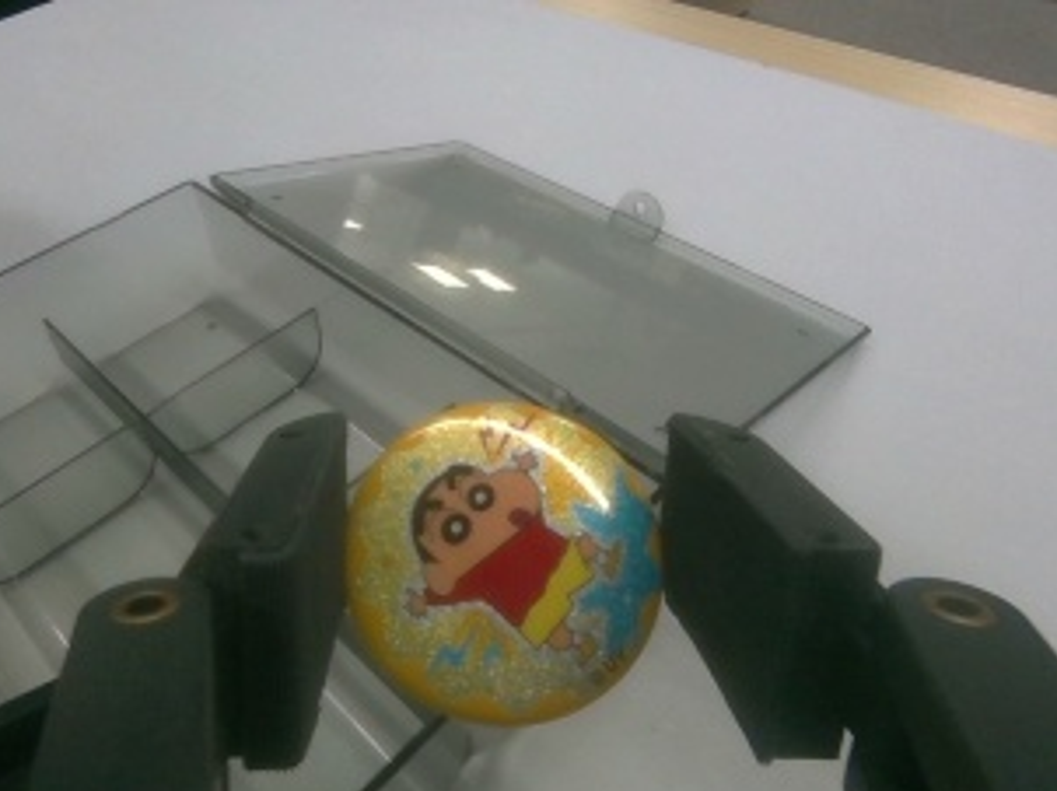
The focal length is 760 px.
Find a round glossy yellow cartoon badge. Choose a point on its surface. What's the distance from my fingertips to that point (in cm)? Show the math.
Where the fingertips would meet: at (499, 464), depth ≈ 11.2 cm
Round glossy yellow cartoon badge: at (505, 579), depth ≈ 8.6 cm
Forward = object depth - fingertip depth = 8.6 - 11.2 = -2.6 cm
Right of the fingertips ≈ -0.1 cm
Down from the fingertips ≈ 1.1 cm
Total distance = sqrt(forward^2 + right^2 + down^2) = sqrt((-2.6)^2 + (-0.1)^2 + 1.1^2) = 2.8 cm
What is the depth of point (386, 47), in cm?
41.1
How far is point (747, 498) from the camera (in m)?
0.076
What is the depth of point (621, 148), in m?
0.330
